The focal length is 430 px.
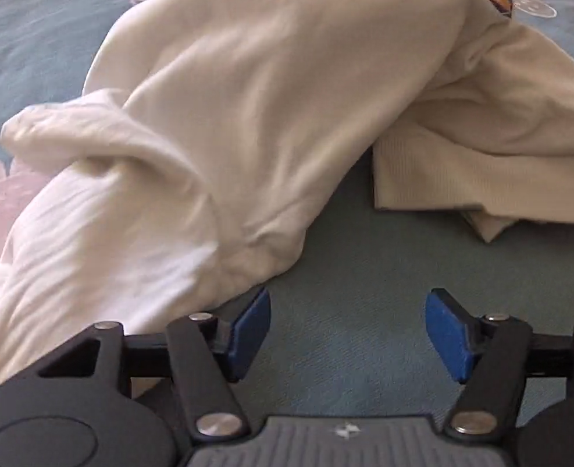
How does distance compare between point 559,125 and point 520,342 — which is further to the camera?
point 559,125

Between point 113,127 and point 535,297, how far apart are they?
0.804 feet

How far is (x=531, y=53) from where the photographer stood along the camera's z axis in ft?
0.701

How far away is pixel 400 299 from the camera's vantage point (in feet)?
0.693

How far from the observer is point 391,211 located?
0.792 ft

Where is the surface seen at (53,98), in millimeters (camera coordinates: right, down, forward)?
(-200, -106, 314)

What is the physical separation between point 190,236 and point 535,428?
0.548 ft

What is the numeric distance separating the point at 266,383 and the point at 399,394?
60mm

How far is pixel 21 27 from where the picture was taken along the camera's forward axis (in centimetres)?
39.7

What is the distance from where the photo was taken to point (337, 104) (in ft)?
0.686

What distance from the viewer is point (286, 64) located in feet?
0.665

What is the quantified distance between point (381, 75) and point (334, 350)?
0.137 metres

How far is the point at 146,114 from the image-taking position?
217 mm

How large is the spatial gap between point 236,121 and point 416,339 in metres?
0.139

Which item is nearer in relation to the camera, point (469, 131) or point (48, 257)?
point (48, 257)

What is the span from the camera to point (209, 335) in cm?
10.6

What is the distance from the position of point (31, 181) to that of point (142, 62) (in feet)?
0.379

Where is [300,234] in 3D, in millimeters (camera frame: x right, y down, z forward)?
(7, 0, 207)

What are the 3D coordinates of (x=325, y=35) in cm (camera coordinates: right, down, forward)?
(1.7, -9.7, 19.8)

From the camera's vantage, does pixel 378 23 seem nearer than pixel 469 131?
Yes

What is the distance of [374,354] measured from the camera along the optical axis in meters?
0.195

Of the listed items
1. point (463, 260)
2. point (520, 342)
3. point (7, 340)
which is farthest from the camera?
point (463, 260)

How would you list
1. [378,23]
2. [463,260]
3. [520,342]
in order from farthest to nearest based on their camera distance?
[463,260] > [378,23] > [520,342]
